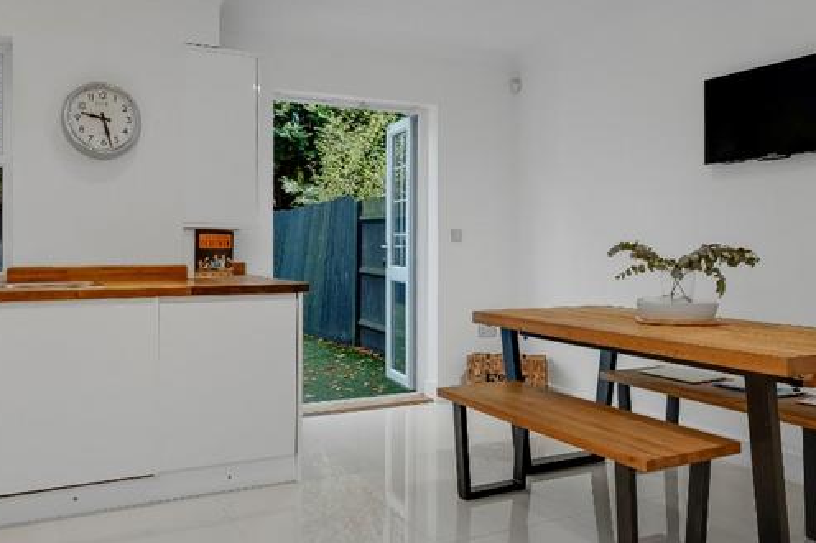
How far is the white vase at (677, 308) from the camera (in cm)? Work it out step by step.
Edges: (634, 309), (719, 309)
True span ≈ 32.5 cm
Span in pixels = 719 - 634 = 85 px
Focal length ≈ 730 px
Distance = focal length · true span / span in pixels = 730 · 32.5 / 85 = 279.1 cm
